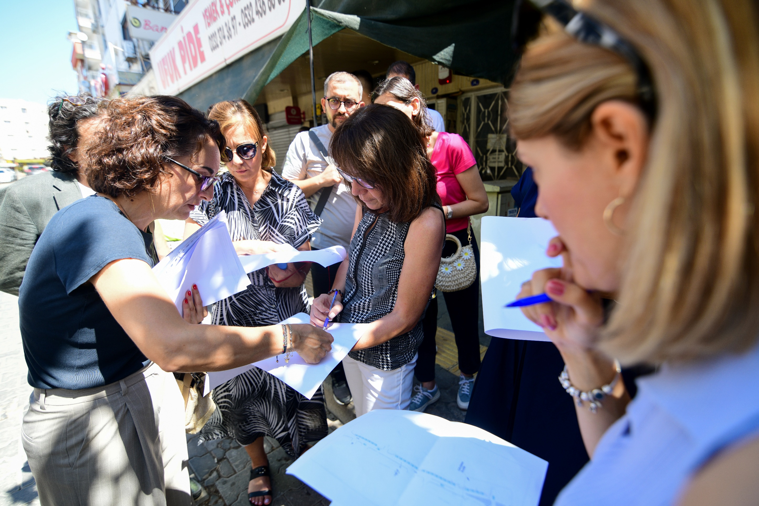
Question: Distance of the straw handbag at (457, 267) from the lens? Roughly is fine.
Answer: ~62 inches

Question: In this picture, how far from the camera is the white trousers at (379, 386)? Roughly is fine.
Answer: ~47 inches

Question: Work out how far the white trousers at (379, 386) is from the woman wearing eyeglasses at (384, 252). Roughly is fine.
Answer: ~15 inches

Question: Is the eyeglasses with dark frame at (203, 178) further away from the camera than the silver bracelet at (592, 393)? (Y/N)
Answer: Y

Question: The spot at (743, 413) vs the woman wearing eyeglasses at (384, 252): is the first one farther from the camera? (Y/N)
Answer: N

